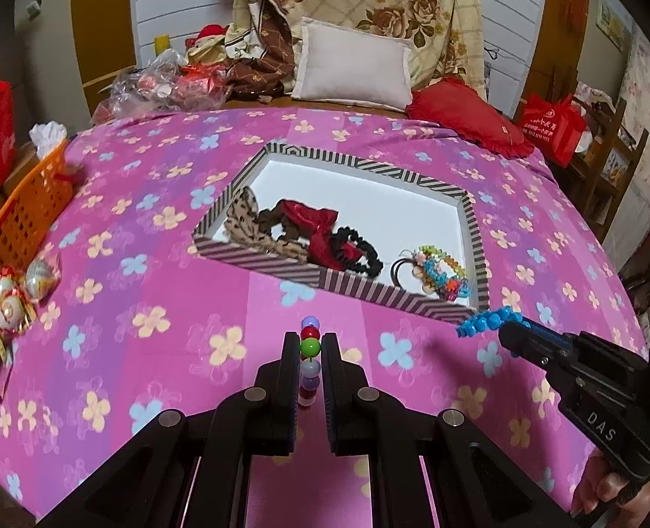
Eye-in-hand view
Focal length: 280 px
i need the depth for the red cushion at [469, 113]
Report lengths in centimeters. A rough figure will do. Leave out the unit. 66
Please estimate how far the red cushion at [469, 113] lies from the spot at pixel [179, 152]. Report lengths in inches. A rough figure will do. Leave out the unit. 31
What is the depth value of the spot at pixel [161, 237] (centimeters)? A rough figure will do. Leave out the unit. 31
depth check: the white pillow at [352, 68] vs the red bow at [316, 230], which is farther white pillow
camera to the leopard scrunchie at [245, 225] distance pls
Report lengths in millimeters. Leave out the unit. 289
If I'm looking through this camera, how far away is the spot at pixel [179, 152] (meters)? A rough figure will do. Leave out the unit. 0.45
